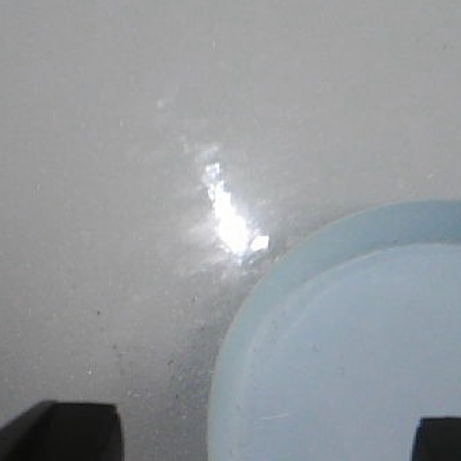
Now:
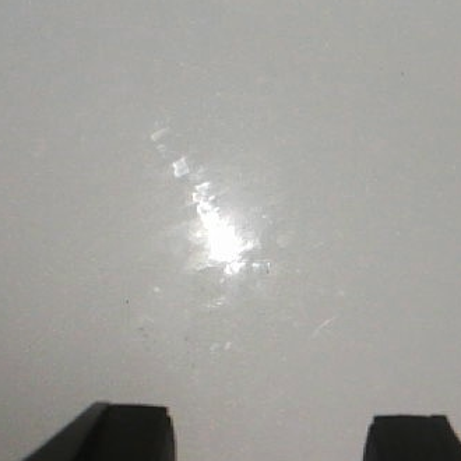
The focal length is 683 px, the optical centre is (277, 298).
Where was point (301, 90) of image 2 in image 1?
[326, 56]
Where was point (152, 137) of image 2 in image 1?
[143, 107]
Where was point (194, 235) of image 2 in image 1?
[188, 229]
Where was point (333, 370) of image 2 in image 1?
[353, 408]
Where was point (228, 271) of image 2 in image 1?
[227, 276]
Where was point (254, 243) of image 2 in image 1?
[260, 244]
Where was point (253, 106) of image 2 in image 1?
[267, 74]
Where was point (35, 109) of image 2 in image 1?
[3, 68]
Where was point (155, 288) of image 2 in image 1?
[136, 294]
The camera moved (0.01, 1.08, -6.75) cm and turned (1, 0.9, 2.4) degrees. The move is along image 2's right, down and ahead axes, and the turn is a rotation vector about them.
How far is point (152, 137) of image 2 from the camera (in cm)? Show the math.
Match in image 1: (143, 107)
Lens distortion: small
With the camera's turn undone = (143, 107) rotated by (-1, -0.9, -2.4) degrees = (125, 125)
Shift in x = 125 - 152 = -27 px
Pixels from centre = 125 - 277 = -152 px
Depth = (focal length * move right - pixels from centre * move ahead) / shift = (683 * 0.01 - (-152) * (-6.75)) / (-27) = (6.83 - 1026) / (-27) = -1019.17 / (-27) = 37.7 cm
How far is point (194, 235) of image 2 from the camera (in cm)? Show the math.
Match in image 1: (188, 229)
Lens distortion: small
With the camera's turn undone = (188, 229) rotated by (-1, -0.9, -2.4) degrees = (175, 245)
Shift in x = 175 - 194 = -19 px
Pixels from centre = 175 - 277 = -102 px
Depth = (focal length * move right - pixels from centre * move ahead) / shift = (683 * 0.01 - (-102) * (-6.75)) / (-19) = (6.83 - 688.5) / (-19) = -681.67 / (-19) = 35.9 cm
